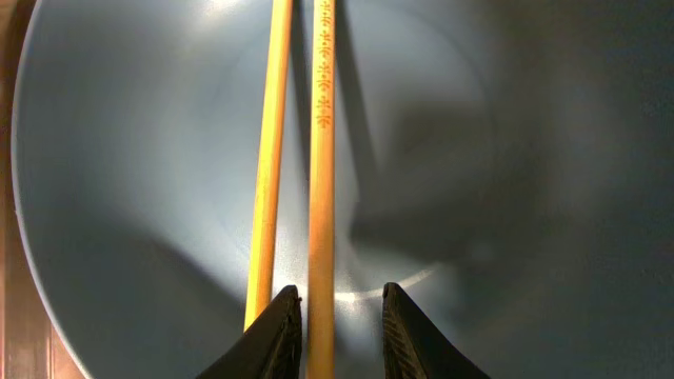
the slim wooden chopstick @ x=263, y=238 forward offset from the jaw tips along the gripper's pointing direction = 0.6 in.
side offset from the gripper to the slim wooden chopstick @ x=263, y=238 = Left 0.8 in.
